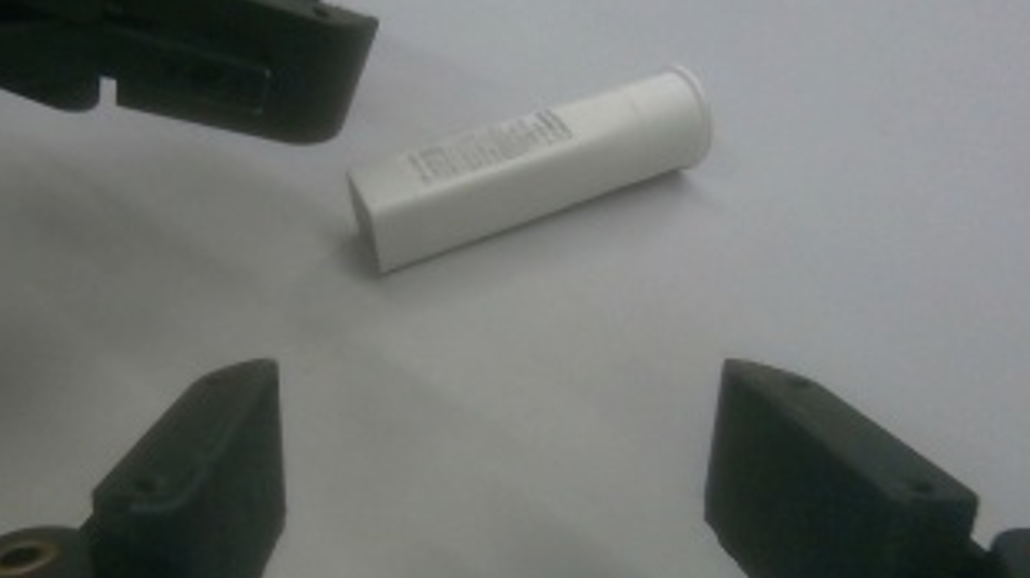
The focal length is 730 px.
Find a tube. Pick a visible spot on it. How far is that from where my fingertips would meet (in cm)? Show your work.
Where the fingertips would meet: pixel (491, 400), depth ~ 11.2 cm
Tube: pixel (529, 164), depth ~ 16.9 cm
Forward = object depth - fingertip depth = 16.9 - 11.2 = 5.7 cm
Right of the fingertips ~ 1.4 cm
Down from the fingertips ~ -5.2 cm
Total distance = sqrt(forward**2 + right**2 + down**2) = sqrt(5.7**2 + 1.4**2 + (-5.2)**2) = 7.8 cm
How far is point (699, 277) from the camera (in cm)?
17.2
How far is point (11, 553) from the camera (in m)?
0.064
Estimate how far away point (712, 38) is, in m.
0.239
